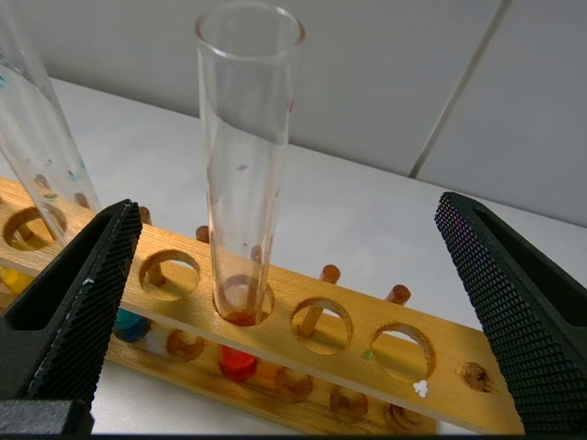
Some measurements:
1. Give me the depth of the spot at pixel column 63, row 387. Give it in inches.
2.8 inches
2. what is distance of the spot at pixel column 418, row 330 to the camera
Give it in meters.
0.149 meters
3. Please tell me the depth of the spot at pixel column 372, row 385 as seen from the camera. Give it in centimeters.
13.4 centimeters
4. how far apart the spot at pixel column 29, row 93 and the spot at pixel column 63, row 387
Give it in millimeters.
64 millimeters
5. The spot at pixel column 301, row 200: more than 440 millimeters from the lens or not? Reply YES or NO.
NO
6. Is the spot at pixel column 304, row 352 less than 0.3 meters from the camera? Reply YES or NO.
YES
